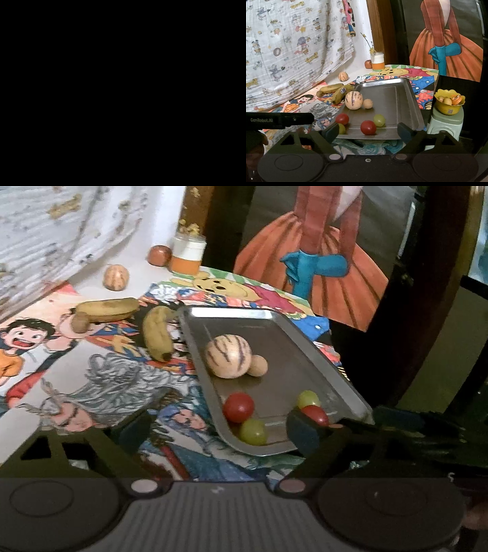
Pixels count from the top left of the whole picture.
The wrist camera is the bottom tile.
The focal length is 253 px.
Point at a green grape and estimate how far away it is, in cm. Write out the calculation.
Pixel: (252, 431)
Edge pixels: (238, 432), (265, 432)
Apparent span = 265 - 238 = 27 px
True span: about 2.4 cm
Depth = focal length * true span / apparent span = 253 * 2.4 / 27 = 22.5 cm
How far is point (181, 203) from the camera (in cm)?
63.7
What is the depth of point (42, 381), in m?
0.205
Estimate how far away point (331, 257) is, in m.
0.819
